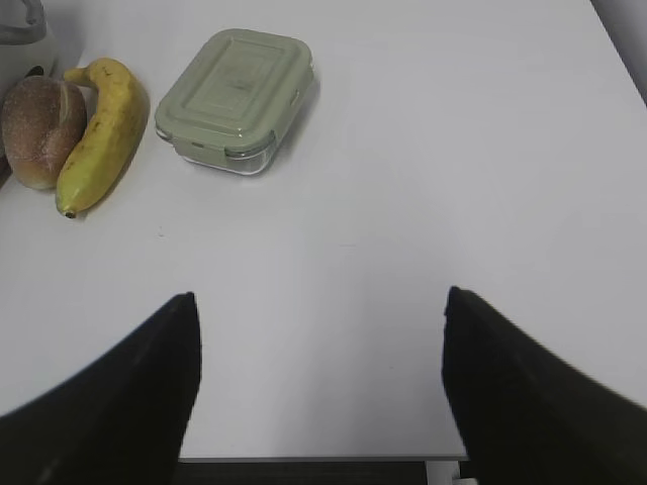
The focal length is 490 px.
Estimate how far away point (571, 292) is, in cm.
35.6
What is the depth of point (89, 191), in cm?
40.3
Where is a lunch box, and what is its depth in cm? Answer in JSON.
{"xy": [235, 99], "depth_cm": 40.3}
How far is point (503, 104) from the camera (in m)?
0.467
